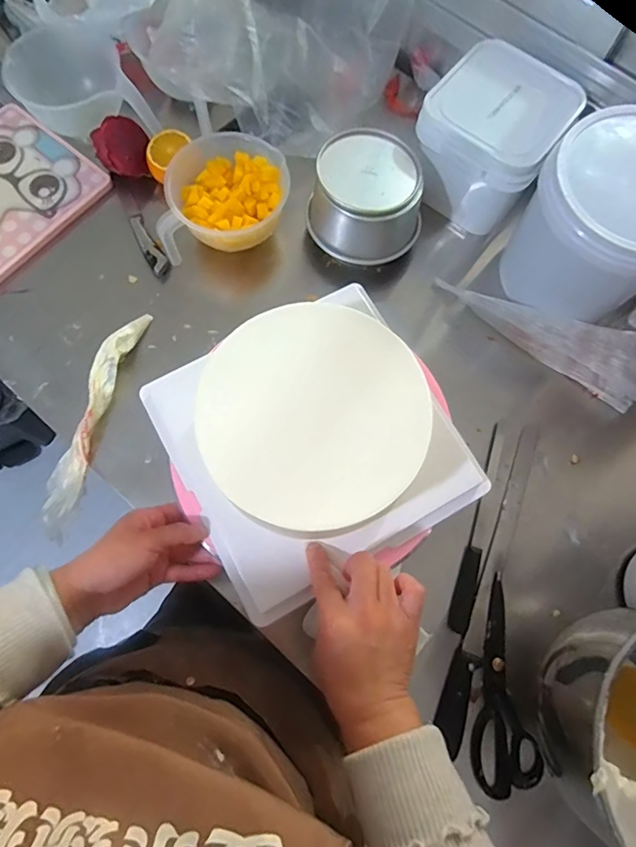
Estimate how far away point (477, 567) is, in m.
0.590
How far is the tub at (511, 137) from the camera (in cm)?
69.1
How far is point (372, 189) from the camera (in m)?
0.625
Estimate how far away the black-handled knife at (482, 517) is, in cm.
61.7
